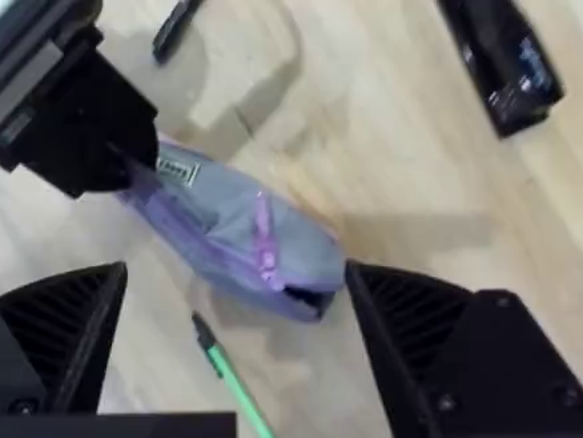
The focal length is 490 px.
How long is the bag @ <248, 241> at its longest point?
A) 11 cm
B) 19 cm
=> B
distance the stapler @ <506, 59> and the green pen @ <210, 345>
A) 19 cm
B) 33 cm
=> B
